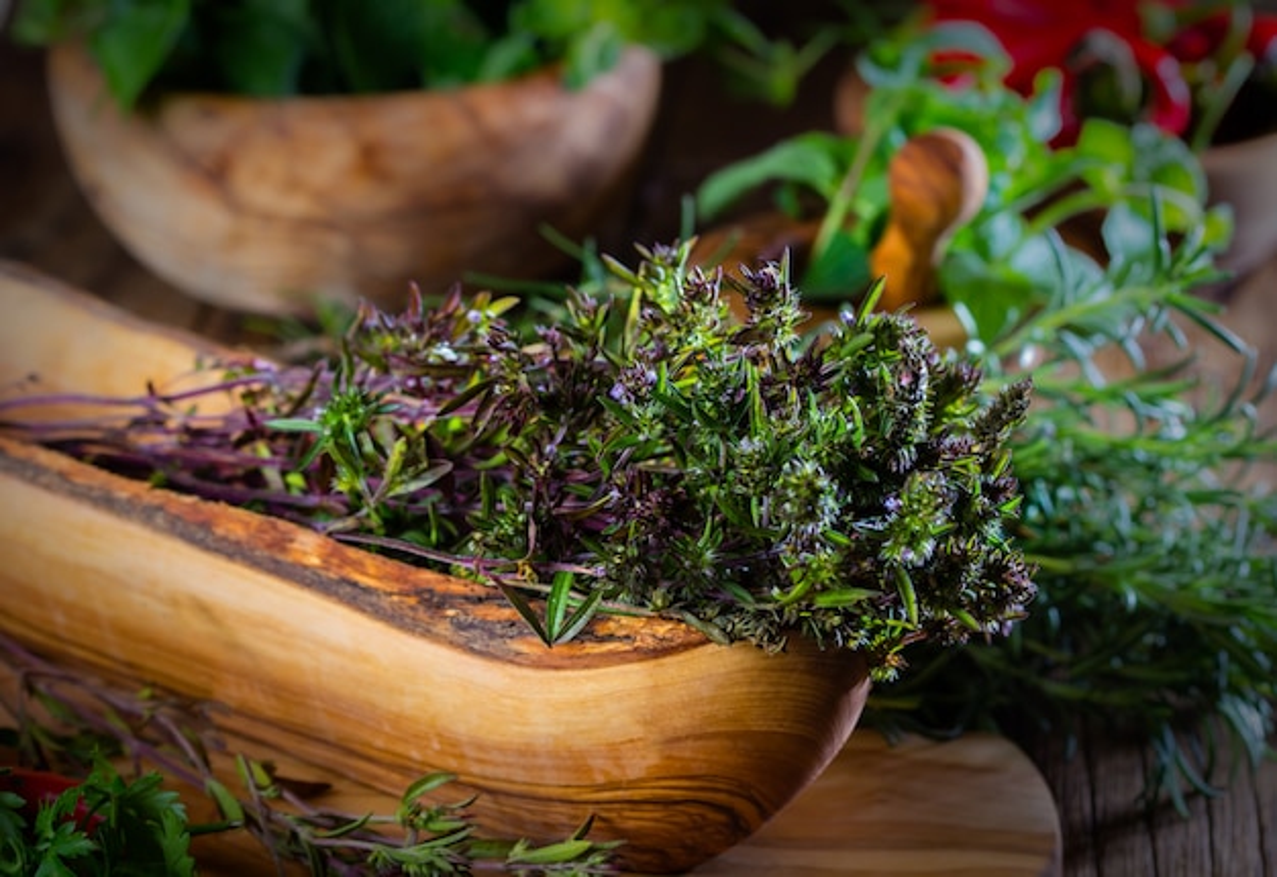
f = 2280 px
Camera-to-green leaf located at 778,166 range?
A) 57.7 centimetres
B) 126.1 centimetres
A)
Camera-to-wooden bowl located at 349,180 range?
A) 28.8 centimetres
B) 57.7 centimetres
B)
